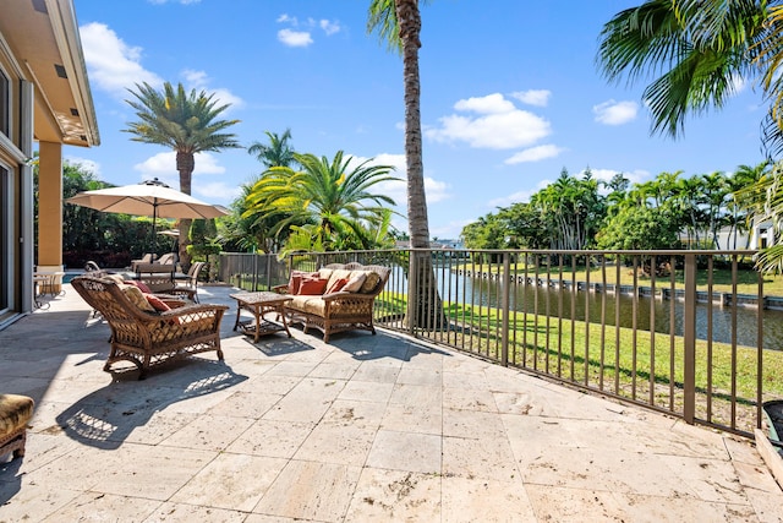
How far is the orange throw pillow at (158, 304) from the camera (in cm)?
354.1
